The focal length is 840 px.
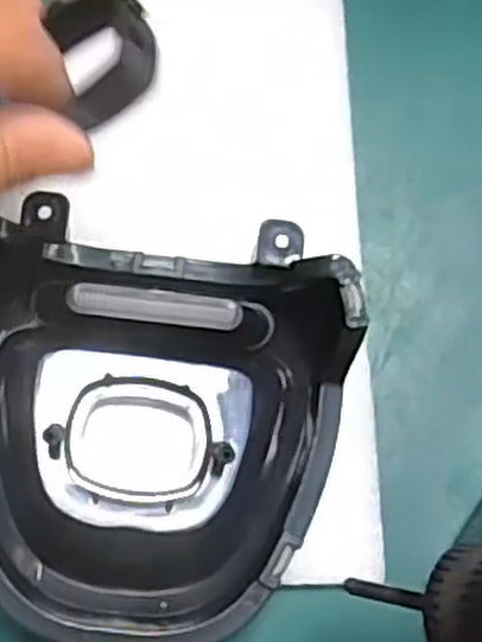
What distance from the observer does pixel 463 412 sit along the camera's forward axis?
1.078 ft

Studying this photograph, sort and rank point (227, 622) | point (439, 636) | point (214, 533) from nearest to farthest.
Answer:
point (439, 636), point (227, 622), point (214, 533)

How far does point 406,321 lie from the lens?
1.102 feet

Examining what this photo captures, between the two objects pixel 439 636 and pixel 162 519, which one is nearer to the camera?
pixel 439 636

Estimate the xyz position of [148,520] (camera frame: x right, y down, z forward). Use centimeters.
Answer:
(-3.0, 6.4, 27.2)

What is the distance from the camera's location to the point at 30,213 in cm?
27.4

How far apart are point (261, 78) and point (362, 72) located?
0.136 ft

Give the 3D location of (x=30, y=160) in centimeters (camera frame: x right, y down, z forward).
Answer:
(-5.4, -4.1, 21.4)

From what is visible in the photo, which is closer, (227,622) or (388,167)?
(227,622)

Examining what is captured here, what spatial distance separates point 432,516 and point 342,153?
14.5cm

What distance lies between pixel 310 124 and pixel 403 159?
41 mm

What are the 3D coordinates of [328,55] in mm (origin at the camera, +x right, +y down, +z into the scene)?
(36, -111, 354)

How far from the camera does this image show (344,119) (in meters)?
0.347

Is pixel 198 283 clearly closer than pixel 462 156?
Yes

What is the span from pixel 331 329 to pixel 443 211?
0.104 metres

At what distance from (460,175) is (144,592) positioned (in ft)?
0.680

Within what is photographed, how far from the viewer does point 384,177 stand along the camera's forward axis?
348 millimetres

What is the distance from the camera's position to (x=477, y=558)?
194mm

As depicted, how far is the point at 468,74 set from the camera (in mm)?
363

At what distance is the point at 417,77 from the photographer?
0.359 metres

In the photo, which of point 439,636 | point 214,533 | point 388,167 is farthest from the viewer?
point 388,167

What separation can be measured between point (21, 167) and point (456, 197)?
0.659 ft

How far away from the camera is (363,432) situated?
31.6cm
